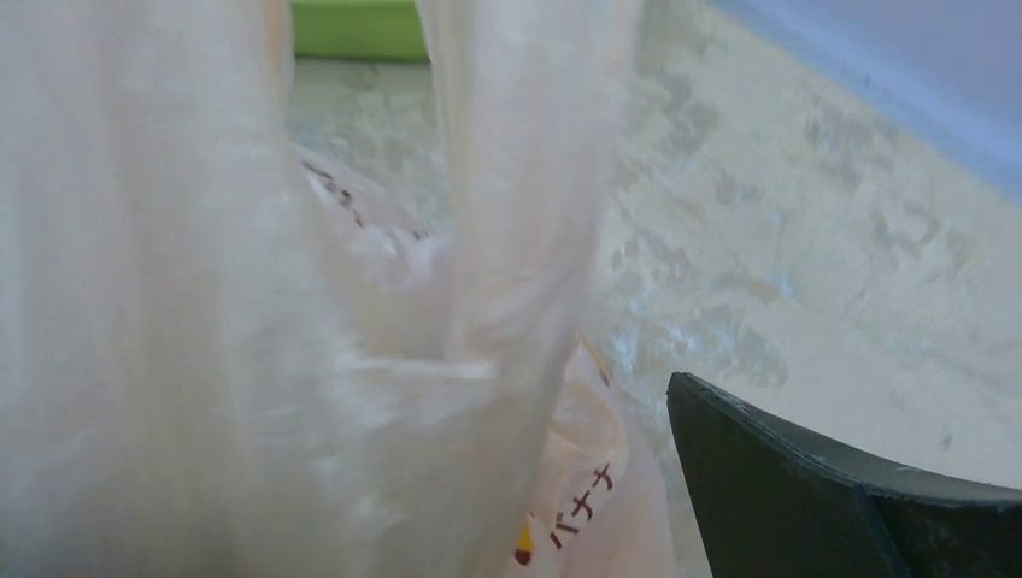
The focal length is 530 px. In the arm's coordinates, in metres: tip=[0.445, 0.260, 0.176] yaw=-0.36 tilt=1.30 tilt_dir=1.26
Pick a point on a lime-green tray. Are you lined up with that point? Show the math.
Lime-green tray: pixel (346, 29)
Where the gripper would land if it went straight down: (568, 478)
Gap right in the picture ≈ -0.161 m
Gap up in the picture ≈ 0.349 m
Picture right, in the arm's axes = (cos(yaw), sin(yaw)) = (cos(-0.36), sin(-0.36)) = (0.936, -0.352)
Picture up, in the arm's axes = (-sin(yaw), cos(yaw)) = (0.352, 0.936)
Move = gap right × picture right + gap up × picture up = -0.161 × (0.936, -0.352) + 0.349 × (0.352, 0.936) = (-0.028, 0.383) m
Goal = tip + move = (0.445, 0.260) + (-0.028, 0.383) = (0.417, 0.643) m
Length of the move = √((-0.028)² + 0.383²) = 0.384 m
Lined up (within 0.02 m)? 0.384 ≥ 0.02, so no
